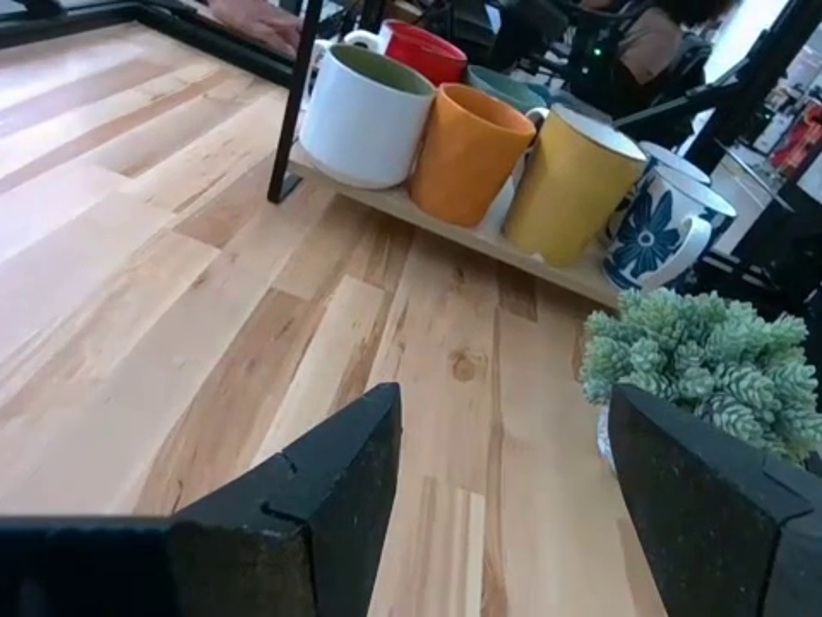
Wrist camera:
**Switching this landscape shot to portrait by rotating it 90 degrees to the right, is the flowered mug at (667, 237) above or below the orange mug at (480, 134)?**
Below

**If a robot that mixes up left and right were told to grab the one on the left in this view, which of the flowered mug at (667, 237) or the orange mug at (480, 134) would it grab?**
The flowered mug

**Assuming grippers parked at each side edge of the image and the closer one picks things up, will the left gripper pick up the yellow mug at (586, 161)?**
No

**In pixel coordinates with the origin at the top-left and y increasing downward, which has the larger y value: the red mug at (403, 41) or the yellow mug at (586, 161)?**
The yellow mug

